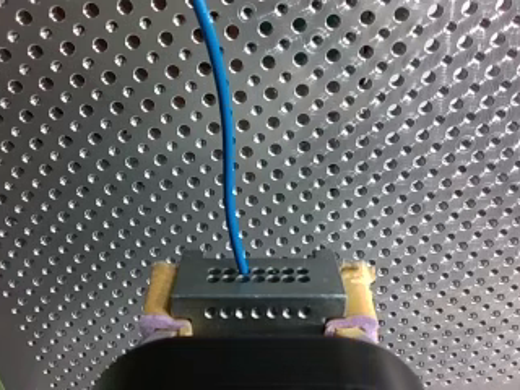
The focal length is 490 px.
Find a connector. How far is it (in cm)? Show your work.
Position in the image: (257, 293)
Edges: (171, 293), (345, 293)
Apparent span = 345 − 171 = 174 px
Real span ≈ 3.9 cm
Distance = focal length × real span ÷ apparent span = 490 × 3.9 ÷ 174 = 11.0 cm
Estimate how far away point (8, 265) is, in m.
0.391
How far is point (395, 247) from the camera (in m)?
0.387
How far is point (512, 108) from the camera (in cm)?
32.4
